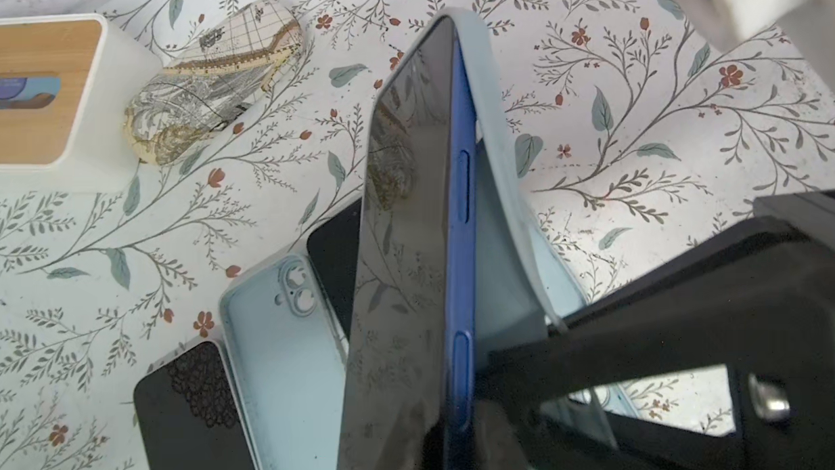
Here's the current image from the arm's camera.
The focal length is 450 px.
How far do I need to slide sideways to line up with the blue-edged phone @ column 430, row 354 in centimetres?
0.6 centimeters to the left.
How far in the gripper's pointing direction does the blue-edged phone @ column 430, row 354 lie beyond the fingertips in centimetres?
1.4 centimeters.
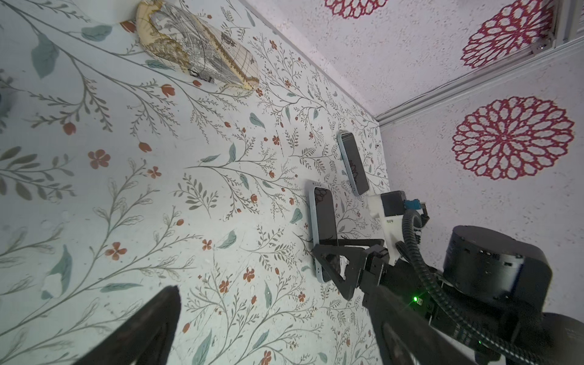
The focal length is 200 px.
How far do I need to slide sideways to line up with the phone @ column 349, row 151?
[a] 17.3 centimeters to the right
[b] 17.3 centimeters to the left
a
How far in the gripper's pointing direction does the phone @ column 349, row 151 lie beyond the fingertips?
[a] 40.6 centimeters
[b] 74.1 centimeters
a
